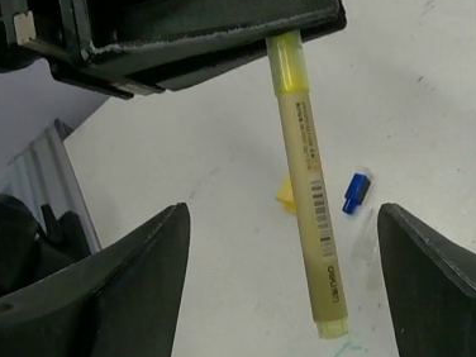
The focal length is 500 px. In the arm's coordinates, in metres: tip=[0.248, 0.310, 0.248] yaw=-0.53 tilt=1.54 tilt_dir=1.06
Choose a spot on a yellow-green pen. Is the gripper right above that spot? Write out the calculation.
Yellow-green pen: pixel (329, 309)
Going straight down, the gripper lands at: (297, 207)
Gap right in the image ≈ 0.002 m
Gap up in the image ≈ -0.028 m
Image right, in the arm's axes = (cos(yaw), sin(yaw)) = (cos(-0.53), sin(-0.53)) = (0.863, -0.506)
Image up, in the arm's axes = (-sin(yaw), cos(yaw)) = (0.506, 0.863)
Move = gap right · image right + gap up · image up = 0.002 · (0.863, -0.506) + (-0.028) · (0.506, 0.863) = (-0.012, -0.025) m
Target = tip + move = (0.248, 0.310) + (-0.012, -0.025) = (0.236, 0.285) m
Length of the move = √((-0.012)² + (-0.025)²) = 0.028 m
Lined up (within 0.02 m)? 0.028 ≥ 0.02, so no
